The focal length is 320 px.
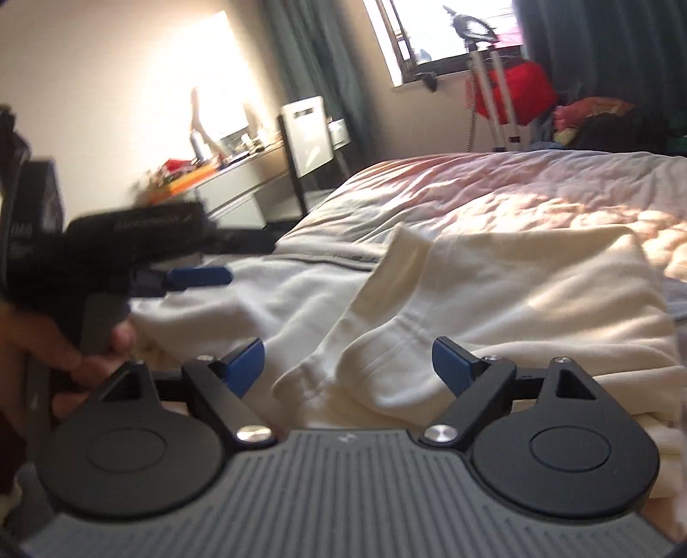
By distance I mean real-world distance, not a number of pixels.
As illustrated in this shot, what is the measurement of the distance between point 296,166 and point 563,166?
3.793 ft

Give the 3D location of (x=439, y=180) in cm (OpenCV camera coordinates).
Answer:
(17.7, -17.2, 60.3)

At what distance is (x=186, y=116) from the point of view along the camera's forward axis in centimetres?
140.2

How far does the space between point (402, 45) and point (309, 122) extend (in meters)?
0.84

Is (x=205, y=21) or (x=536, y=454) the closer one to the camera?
(x=536, y=454)

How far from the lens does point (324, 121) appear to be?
1512 mm

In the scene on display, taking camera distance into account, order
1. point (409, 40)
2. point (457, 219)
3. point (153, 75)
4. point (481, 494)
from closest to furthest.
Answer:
point (481, 494) → point (457, 219) → point (153, 75) → point (409, 40)

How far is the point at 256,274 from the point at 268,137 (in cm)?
155.1

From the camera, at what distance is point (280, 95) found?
6.228 ft

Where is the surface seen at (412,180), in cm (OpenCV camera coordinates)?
(12.8, -17.6, 63.1)

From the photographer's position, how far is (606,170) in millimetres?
433

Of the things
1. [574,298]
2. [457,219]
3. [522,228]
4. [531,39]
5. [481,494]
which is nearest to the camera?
[481,494]

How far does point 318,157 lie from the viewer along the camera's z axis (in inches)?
60.49

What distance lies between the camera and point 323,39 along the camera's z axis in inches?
64.15

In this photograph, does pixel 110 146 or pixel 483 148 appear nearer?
pixel 110 146

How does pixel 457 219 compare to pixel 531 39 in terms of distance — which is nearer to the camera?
pixel 457 219

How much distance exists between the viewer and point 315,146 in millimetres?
1496

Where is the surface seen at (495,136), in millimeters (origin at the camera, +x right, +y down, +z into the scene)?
(551, -494, 1056)

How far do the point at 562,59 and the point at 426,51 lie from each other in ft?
2.78

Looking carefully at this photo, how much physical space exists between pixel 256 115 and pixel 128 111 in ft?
2.52

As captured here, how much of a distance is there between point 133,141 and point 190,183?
48.3cm

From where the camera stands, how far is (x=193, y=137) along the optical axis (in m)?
1.26

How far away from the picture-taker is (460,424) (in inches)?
2.38
